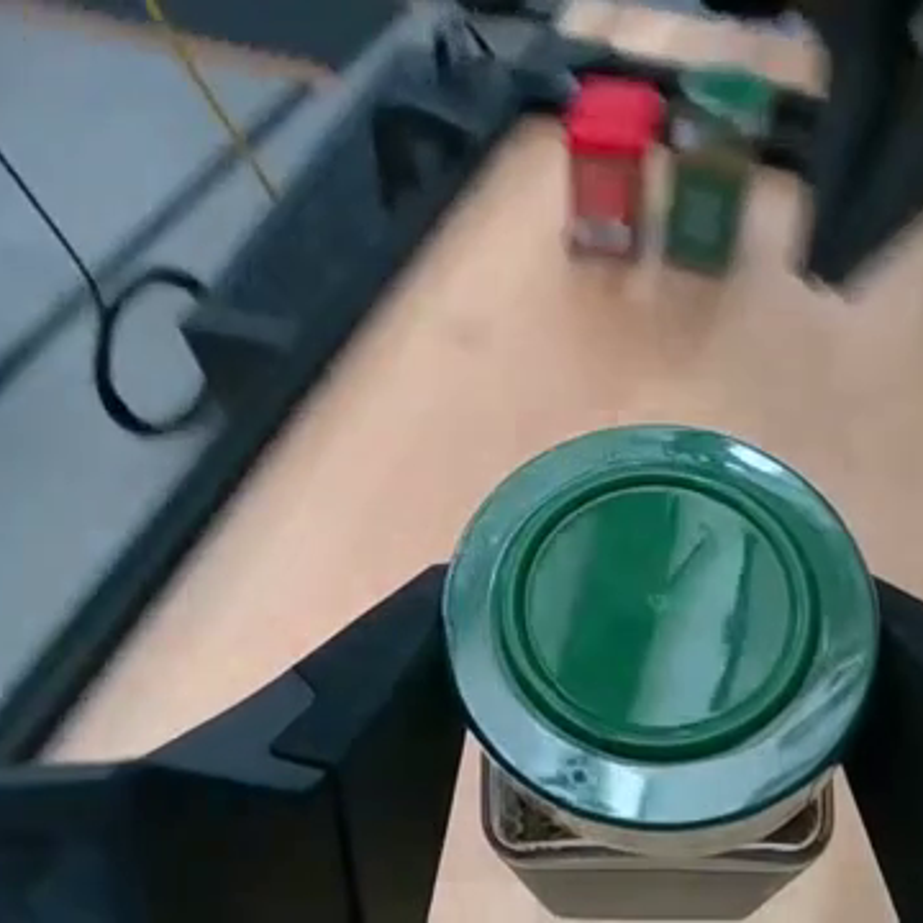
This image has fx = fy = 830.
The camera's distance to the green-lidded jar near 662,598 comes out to 3.3 inches.
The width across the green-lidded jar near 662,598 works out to 1.7 inches.
